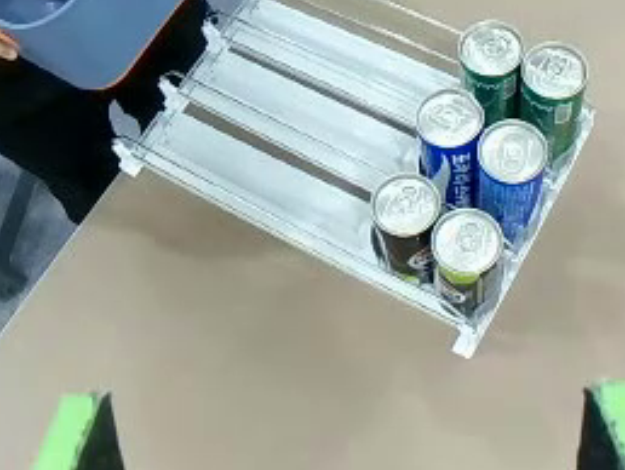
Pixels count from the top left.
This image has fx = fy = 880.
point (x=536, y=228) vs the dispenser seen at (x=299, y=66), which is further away The farther one is the dispenser seen at (x=299, y=66).
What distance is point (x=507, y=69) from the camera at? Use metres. Approximately 0.644m.
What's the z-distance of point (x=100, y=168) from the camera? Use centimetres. Depth: 121.1cm.
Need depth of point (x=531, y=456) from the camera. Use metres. Roughly 0.674m.
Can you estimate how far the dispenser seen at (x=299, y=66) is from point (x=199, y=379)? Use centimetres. It comes to 31.5cm.
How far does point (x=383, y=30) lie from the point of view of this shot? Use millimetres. I'd estimate 844mm.
